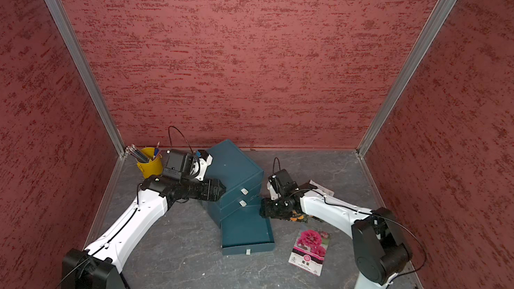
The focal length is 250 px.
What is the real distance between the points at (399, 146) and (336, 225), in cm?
64.5
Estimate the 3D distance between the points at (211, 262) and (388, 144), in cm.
87.9
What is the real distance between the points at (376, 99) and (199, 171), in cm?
83.6
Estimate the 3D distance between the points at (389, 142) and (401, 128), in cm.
9.1
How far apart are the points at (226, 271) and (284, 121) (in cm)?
68.6
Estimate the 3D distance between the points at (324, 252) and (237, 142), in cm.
62.9
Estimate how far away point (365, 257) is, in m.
0.505
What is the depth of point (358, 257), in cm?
52.4
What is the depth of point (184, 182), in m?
0.676
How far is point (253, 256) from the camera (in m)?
0.897
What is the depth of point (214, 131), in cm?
118.7
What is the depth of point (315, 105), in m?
1.077
